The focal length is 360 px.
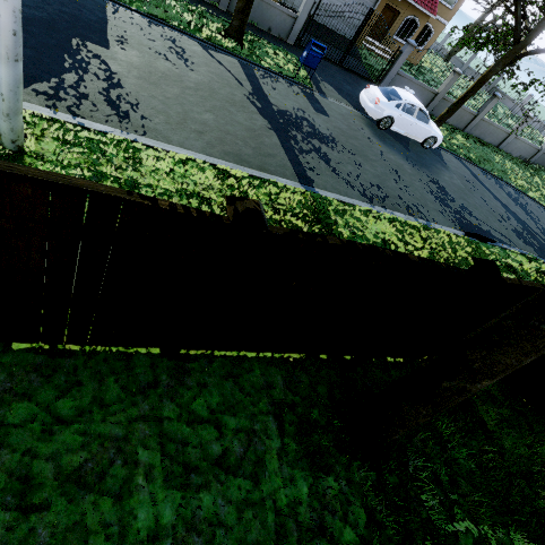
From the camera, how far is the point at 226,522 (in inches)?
150

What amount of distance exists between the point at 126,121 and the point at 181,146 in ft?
4.03

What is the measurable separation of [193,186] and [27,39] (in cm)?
508

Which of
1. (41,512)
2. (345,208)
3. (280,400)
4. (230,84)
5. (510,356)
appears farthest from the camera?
(230,84)

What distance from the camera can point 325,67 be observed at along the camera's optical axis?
1713 cm

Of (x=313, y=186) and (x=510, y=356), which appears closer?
(x=510, y=356)

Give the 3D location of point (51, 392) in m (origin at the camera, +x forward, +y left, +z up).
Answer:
(3.81, 2.35, -1.28)

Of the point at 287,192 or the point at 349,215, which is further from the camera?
the point at 349,215

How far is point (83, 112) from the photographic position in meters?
7.13

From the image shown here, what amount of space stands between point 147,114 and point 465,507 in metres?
9.39

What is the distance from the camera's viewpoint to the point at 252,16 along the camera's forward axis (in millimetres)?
15713

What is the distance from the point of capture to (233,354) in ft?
16.5

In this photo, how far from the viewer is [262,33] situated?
15.8 metres

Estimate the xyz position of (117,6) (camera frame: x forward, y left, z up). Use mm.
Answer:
(10940, 4806, 8233)

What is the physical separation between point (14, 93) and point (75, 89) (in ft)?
9.37

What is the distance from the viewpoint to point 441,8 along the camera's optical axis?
26752mm

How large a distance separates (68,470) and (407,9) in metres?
30.8

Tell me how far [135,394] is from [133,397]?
5cm

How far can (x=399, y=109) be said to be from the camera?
15.0 m

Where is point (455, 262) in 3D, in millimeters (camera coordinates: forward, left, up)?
(10573, -5258, 291)

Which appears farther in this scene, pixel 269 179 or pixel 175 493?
pixel 269 179

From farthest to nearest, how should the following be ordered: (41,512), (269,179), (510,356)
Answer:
(269,179) → (510,356) → (41,512)

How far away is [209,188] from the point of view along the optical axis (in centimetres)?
734
